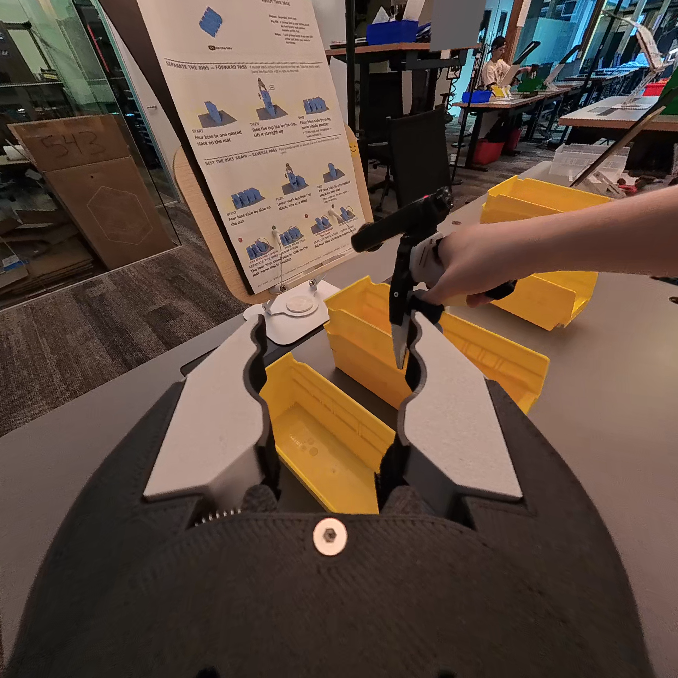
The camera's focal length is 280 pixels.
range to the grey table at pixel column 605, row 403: 45.2 cm
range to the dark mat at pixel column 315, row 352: 55.7 cm
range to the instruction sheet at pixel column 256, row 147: 41.8 cm
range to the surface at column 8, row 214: 220.3 cm
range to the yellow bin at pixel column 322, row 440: 42.1 cm
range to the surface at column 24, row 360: 159.8 cm
